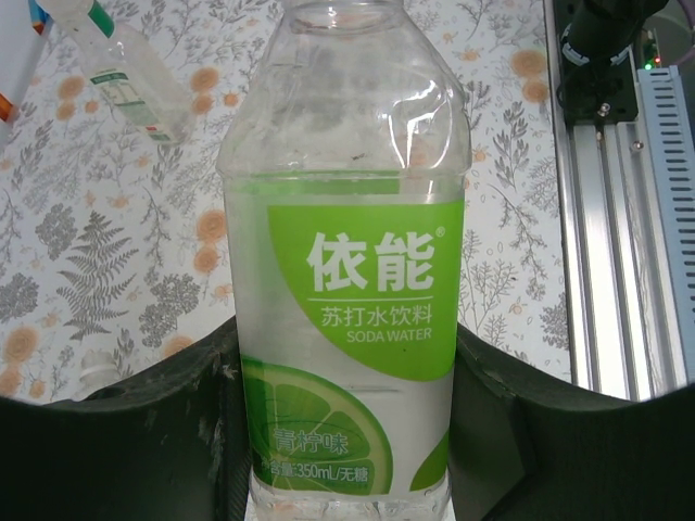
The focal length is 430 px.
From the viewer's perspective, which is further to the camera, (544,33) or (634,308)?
(544,33)

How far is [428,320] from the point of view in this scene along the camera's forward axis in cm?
9.2

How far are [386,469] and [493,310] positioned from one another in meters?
0.332

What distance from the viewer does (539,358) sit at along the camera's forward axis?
0.385 m

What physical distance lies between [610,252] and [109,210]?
556 millimetres

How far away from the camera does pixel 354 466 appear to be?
101 mm

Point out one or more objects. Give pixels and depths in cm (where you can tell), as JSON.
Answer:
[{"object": "green-labelled clear bottle", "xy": [348, 272]}, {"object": "green-and-white label", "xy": [364, 294], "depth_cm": 8.8}]

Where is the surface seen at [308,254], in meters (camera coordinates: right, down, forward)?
(-0.007, -0.001, 0.086)

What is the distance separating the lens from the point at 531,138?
0.459 metres

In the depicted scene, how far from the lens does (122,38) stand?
15.96 inches

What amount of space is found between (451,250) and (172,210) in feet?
1.541

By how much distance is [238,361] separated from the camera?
0.349ft

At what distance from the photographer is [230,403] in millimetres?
100

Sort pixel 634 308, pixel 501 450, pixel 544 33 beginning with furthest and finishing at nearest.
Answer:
1. pixel 544 33
2. pixel 634 308
3. pixel 501 450

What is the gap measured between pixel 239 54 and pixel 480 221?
38.7cm

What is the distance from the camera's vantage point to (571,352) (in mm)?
383

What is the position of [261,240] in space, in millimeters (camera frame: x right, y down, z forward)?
(-17, -4, 88)

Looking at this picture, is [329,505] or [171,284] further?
[171,284]
